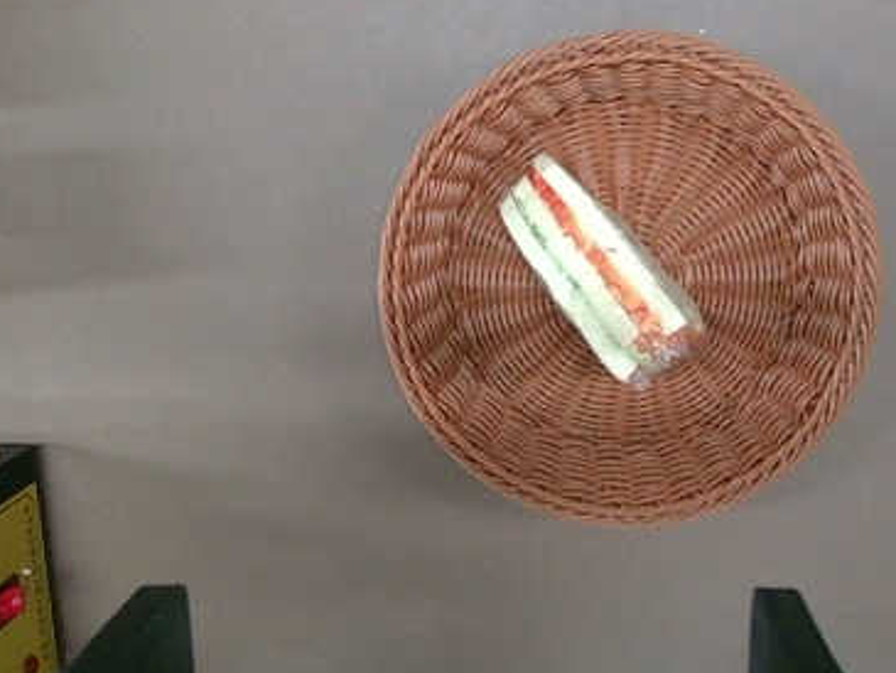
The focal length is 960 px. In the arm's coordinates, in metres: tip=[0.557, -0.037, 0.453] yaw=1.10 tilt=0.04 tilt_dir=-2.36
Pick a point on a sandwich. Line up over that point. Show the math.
Sandwich: at (600, 276)
Where the gripper would land: (546, 289)
Gap right in the picture ≈ 0.029 m
Gap up in the picture ≈ 0.009 m
Picture right, in the arm's axes = (cos(yaw), sin(yaw)) = (cos(1.10), sin(1.10)) = (0.454, 0.891)
Picture up, in the arm's axes = (-sin(yaw), cos(yaw)) = (-0.891, 0.454)
Move = gap right × picture right + gap up × picture up = 0.029 × (0.454, 0.891) + 0.009 × (-0.891, 0.454) = (0.005, 0.030) m
Target = tip + move = (0.557, -0.037) + (0.005, 0.030) = (0.562, -0.007) m
Distance to move = √(0.005² + 0.030²) = 0.030 m
Lined up before the move (within 0.02 m)? 0.030 ≥ 0.02, so no
